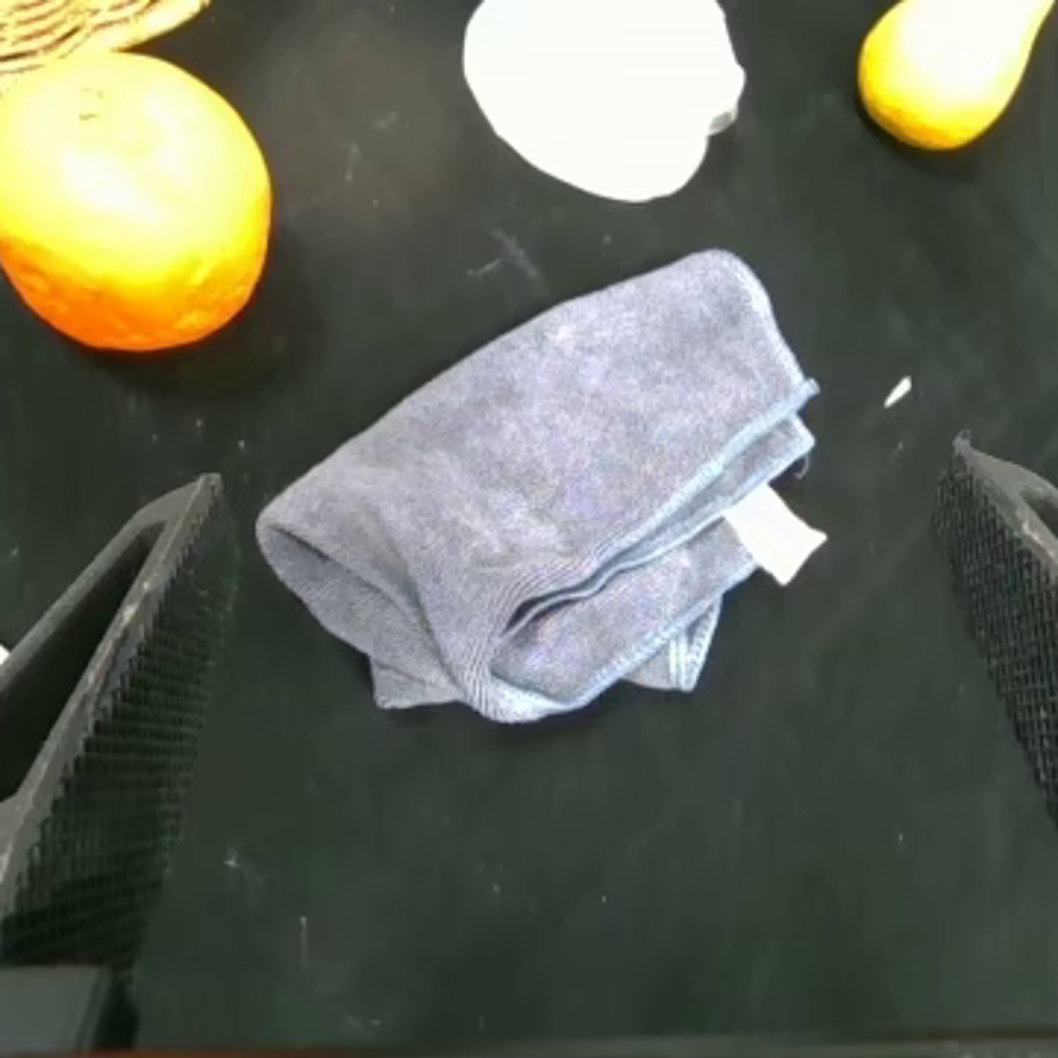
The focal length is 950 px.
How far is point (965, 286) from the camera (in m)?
0.417
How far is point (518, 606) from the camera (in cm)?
24.6
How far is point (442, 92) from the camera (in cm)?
34.0
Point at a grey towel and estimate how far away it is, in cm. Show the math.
Pixel: (556, 483)
Opposite edges: (468, 355), (689, 686)
Span in the image = √((689 − 468)² + (686 − 355)²) = 398 px
Physical span ≈ 12.0 cm
Distance from the camera = focal length × physical span ÷ span in the image = 950 × 12.0 ÷ 398 = 28.6 cm
